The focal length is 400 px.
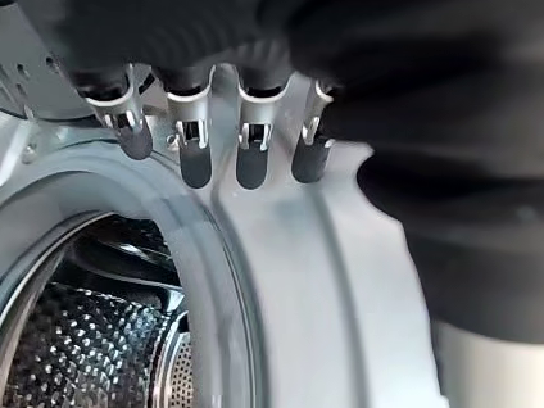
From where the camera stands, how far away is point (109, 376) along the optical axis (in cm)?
59.6

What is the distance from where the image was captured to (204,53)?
86 mm

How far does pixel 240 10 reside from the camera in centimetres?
7.3

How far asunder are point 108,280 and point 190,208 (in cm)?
38.5

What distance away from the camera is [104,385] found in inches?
22.93

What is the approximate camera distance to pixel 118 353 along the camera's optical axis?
24.35 inches

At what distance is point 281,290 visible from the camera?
0.579 ft

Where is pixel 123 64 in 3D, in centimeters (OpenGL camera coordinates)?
(-3.6, 3.3, -9.5)

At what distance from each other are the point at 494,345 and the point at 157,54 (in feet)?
0.29

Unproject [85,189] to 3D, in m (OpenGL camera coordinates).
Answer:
(-0.141, 0.011, -0.287)

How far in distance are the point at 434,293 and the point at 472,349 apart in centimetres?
1.4

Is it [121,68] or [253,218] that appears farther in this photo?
[253,218]

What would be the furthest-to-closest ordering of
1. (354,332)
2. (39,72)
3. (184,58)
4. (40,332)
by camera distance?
(40,332)
(39,72)
(354,332)
(184,58)

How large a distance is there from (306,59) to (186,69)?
0.04m

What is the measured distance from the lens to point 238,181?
0.612 feet

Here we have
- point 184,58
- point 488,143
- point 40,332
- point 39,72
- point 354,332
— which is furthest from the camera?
point 40,332

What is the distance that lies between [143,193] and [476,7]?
20.5cm

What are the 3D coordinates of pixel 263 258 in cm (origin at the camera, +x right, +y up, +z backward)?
(-0.5, -2.6, -18.5)

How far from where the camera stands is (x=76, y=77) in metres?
0.10

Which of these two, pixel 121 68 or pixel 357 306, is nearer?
pixel 121 68

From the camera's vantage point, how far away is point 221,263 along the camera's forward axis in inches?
7.50

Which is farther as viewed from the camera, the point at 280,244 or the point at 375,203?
the point at 280,244
